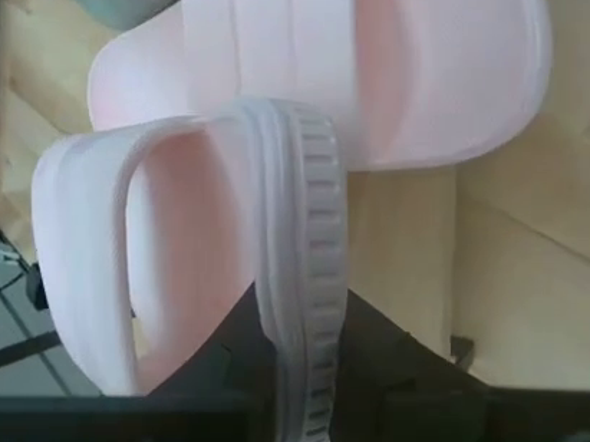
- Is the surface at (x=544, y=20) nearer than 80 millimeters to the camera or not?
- No.
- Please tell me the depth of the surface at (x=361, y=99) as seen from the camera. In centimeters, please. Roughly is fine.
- I'd estimate 17 centimeters.
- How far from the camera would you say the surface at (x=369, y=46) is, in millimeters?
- Maybe 172 millimeters.
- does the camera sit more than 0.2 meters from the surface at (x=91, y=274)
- No.
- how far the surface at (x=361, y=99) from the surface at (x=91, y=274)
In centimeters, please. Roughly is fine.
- Straight line: 11 centimeters.
